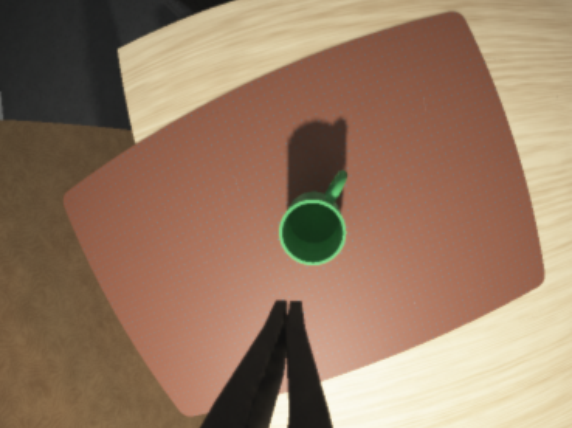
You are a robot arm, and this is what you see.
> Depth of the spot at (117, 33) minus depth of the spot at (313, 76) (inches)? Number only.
25.1
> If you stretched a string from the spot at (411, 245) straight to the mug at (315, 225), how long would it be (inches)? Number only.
5.0
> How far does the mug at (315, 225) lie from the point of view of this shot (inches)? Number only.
16.3
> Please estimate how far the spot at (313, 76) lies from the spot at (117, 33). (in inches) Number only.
41.6
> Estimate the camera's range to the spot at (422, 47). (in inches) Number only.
14.5
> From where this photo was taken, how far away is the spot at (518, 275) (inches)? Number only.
15.7
